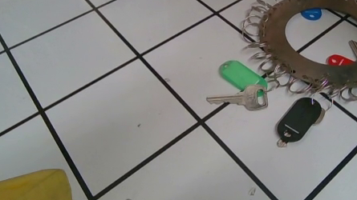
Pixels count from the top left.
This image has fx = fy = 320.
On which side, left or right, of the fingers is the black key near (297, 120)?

Right.

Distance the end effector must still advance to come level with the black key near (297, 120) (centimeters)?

14.6 centimeters.

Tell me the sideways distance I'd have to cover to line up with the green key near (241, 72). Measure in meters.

Right: 0.016 meters.

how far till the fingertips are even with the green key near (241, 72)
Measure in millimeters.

194 millimeters.

